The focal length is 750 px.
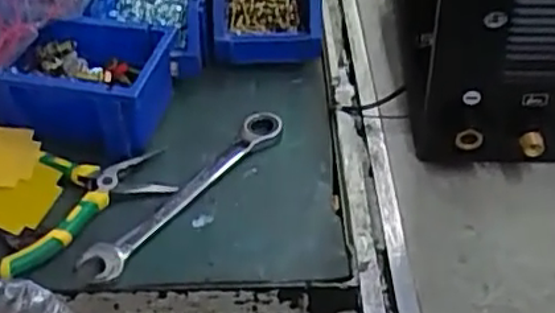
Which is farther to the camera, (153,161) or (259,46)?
(259,46)

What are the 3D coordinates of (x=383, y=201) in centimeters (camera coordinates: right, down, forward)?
(8.6, 3.6, 61.0)

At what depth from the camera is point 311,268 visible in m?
0.533

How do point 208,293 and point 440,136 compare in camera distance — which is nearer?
point 208,293

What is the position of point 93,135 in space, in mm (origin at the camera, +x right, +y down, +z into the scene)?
(-152, -18, 614)

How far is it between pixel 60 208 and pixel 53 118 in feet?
0.264

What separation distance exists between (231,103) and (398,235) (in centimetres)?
19.8

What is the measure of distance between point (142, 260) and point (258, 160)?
0.133 m

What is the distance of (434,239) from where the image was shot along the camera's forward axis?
57.3 cm

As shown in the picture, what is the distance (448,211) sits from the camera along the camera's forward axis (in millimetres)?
594

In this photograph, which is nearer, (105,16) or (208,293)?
(208,293)

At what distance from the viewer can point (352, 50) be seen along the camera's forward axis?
76.1cm

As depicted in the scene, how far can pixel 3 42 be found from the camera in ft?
2.162

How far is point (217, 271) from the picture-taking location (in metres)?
0.537

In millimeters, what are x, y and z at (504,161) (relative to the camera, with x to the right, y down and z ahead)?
(190, 4, 634)

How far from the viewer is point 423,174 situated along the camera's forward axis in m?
0.635

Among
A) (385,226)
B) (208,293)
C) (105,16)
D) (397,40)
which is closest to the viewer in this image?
(208,293)

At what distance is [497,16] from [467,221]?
0.159 meters

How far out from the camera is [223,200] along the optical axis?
0.594 metres

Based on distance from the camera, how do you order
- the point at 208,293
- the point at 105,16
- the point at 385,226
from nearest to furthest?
the point at 208,293 → the point at 385,226 → the point at 105,16

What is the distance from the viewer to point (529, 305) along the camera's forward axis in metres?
0.530

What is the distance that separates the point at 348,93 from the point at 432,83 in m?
0.081

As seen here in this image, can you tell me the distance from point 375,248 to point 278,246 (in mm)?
77
